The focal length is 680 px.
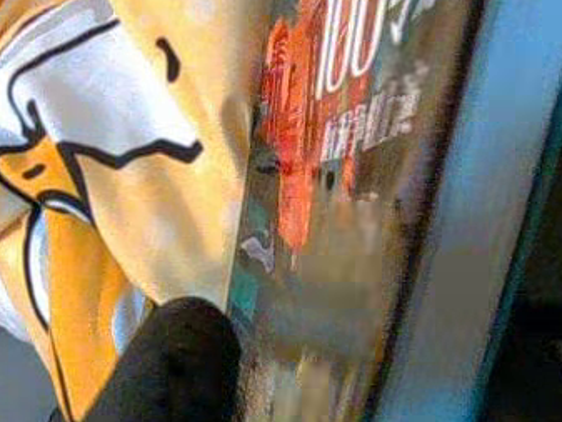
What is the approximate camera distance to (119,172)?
0.244m

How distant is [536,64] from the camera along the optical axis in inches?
2.48

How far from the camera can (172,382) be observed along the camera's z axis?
70 millimetres

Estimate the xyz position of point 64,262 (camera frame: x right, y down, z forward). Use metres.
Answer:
(-0.088, 0.021, 0.271)

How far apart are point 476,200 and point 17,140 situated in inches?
9.84

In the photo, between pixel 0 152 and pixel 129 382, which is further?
pixel 0 152

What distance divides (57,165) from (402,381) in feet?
0.743

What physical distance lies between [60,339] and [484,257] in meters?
0.237

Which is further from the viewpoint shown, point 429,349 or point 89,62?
point 89,62

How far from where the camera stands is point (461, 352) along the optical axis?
0.204 ft

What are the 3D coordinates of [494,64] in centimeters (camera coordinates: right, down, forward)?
(1.9, -1.3, 6.2)

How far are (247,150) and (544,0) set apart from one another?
137 mm

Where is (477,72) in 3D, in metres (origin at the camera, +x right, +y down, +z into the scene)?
(0.018, -0.012, 0.062)

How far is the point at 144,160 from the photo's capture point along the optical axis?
0.788 feet

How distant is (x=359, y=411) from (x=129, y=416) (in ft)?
0.075

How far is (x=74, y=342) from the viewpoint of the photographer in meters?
0.265

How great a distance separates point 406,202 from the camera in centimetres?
6.3

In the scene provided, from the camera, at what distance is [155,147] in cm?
23.8

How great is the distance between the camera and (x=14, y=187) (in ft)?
1.052

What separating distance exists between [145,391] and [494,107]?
4.4 cm
